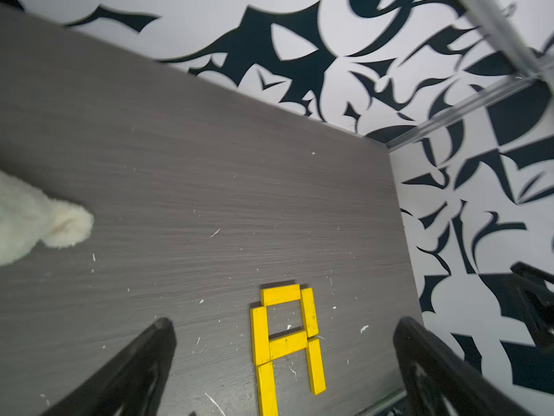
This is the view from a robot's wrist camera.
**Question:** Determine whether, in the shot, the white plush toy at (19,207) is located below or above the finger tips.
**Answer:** above

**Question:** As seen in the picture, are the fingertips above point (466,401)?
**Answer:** yes

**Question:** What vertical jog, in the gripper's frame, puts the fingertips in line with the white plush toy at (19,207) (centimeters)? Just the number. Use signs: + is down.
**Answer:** 4.2

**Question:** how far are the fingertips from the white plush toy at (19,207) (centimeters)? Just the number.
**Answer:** 35.9

